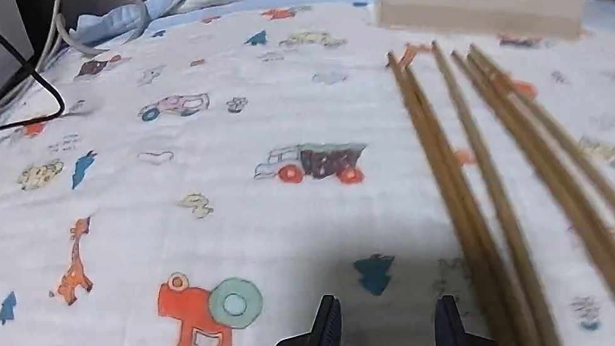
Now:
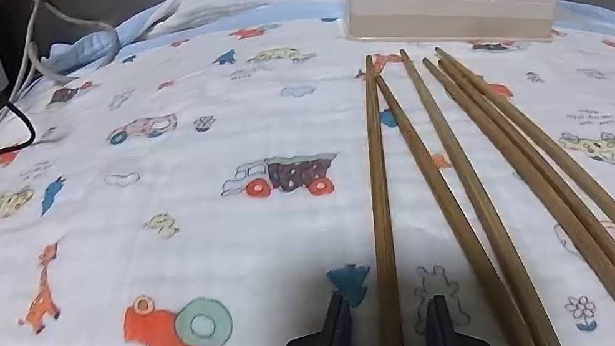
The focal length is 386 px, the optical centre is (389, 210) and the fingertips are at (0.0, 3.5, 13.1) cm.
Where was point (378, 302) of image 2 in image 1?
[399, 292]
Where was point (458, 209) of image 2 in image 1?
[477, 207]
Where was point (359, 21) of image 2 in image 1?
[391, 9]
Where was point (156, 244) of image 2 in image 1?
[190, 223]
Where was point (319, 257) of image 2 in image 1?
[347, 246]
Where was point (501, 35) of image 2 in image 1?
[530, 32]
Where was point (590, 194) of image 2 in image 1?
[604, 200]
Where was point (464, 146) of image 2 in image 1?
[489, 144]
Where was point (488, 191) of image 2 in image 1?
[508, 191]
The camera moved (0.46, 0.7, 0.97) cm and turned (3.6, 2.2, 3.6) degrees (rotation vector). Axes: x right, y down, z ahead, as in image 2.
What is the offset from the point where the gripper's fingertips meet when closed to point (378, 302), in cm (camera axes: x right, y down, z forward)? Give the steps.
In image 1: (399, 292)
Lens distortion: too large to triangulate
Depth by eye ≈ 13.1 cm
Right of the camera = (x - centre x) * depth / focal length = (378 - 389) * 13.1 / 386 = -0.4 cm
Down from the camera = (y - centre y) * depth / focal length = (302 - 210) * 13.1 / 386 = 3.1 cm
Offset = (right, down, depth) - fingertips = (-0.4, 3.1, 13.1) - (0.0, 3.5, 13.1) = (-0.4, -0.4, 0.0) cm
Between the fingers? yes
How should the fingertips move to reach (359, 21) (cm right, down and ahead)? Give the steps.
In image 1: (391, 9)
Lens distortion: too large to triangulate
Depth by eye ≈ 27.9 cm
Right of the camera ≈ -2.4 cm
Down from the camera ≈ -15.0 cm
Offset = (right, down, depth) - fingertips = (-2.4, -15.0, 27.9) - (0.0, 3.5, 13.1) = (-2.4, -18.5, 14.8) cm
Between the fingers? no
